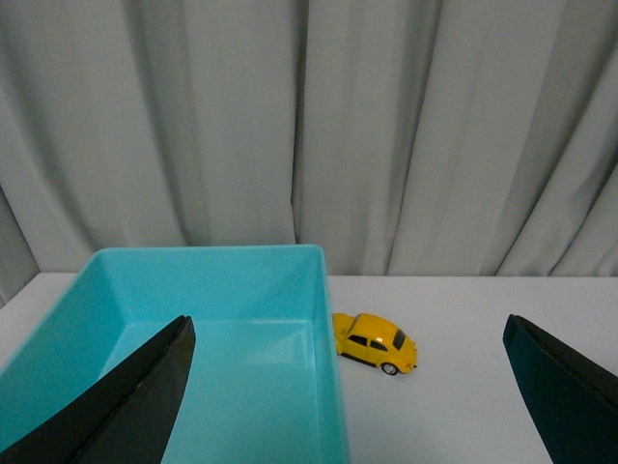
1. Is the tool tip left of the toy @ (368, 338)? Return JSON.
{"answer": true}
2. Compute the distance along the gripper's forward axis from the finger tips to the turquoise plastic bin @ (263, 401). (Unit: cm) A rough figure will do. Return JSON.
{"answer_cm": 16}
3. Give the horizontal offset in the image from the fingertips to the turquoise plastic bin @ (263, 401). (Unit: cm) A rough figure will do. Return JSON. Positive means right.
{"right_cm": -5}
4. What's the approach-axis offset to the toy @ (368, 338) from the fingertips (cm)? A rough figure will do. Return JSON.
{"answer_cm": 21}
